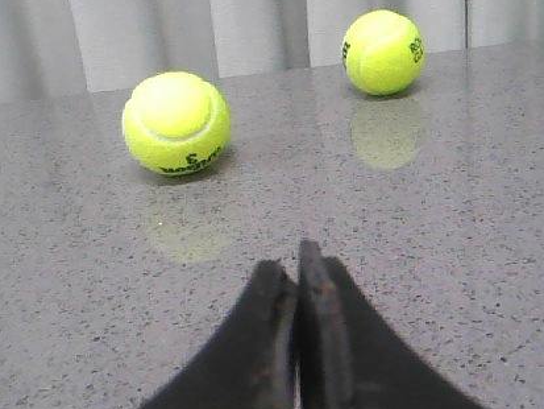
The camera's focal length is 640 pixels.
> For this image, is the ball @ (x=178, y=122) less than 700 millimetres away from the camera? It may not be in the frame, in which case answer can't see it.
yes
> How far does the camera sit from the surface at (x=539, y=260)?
289 millimetres
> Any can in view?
no
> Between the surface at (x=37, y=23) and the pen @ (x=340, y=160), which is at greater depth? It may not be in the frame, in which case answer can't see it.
can't see it
